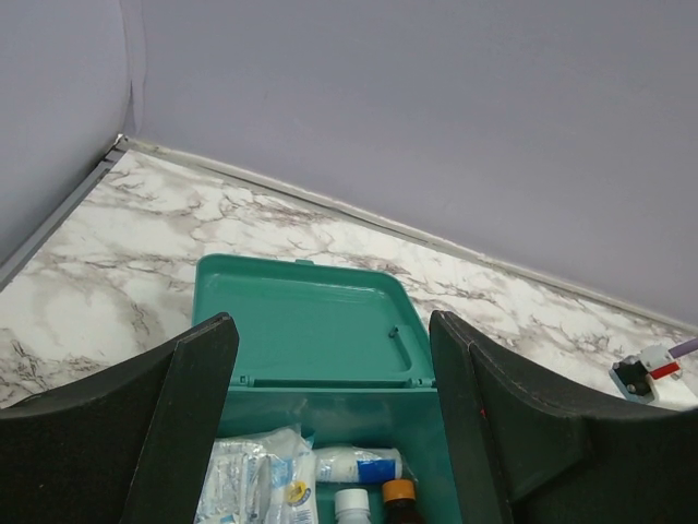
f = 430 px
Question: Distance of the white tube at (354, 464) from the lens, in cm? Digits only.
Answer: 38.1

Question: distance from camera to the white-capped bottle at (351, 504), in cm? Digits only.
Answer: 35.1

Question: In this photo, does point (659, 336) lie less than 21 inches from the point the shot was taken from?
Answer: No

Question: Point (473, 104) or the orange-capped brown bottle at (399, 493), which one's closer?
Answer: orange-capped brown bottle at (399, 493)

